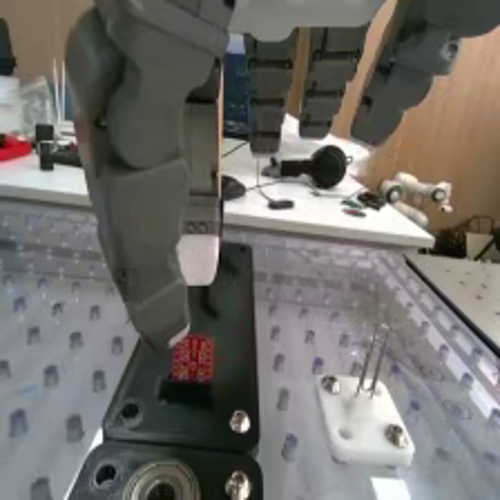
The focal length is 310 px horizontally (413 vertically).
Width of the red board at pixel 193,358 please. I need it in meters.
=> 0.018 m
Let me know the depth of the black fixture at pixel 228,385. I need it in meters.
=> 0.153 m
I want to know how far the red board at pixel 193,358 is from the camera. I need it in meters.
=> 0.144 m
